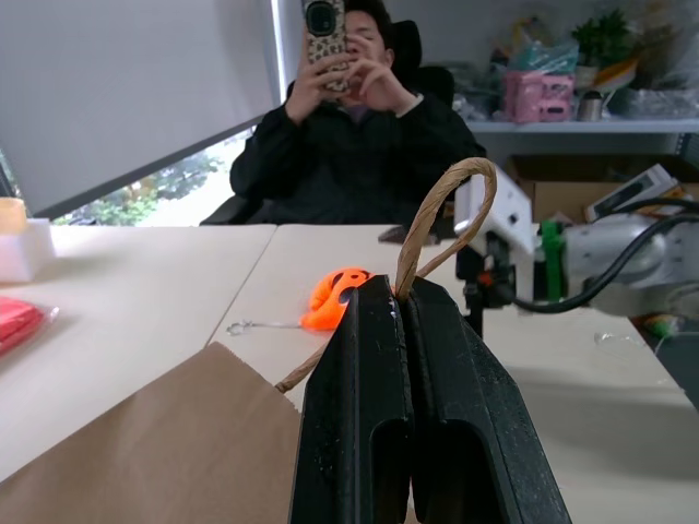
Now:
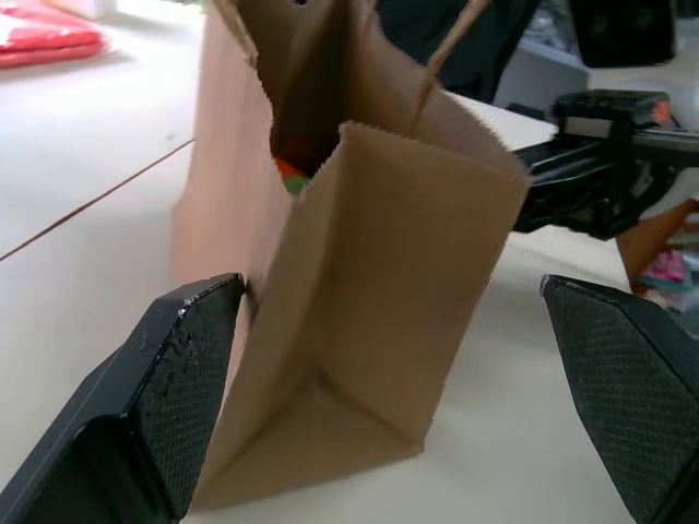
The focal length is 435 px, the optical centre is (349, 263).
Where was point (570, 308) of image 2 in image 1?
on the gripper
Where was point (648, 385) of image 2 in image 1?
on the gripper
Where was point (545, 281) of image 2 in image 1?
on the gripper
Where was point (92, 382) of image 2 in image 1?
on the gripper
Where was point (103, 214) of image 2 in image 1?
out of view
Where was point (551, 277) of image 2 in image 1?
on the gripper
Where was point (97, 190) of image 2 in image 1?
out of view
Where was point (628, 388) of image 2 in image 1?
on the gripper
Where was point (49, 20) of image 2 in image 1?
out of view
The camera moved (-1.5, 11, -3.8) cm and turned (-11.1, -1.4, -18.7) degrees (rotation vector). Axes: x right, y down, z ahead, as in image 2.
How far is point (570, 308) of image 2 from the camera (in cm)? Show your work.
In image 1: it moves with the camera, so can't triangulate
Estimated depth ≈ 8.9 cm
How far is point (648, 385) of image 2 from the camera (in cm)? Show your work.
In image 1: it moves with the camera, so can't triangulate
Estimated depth ≈ 6.5 cm
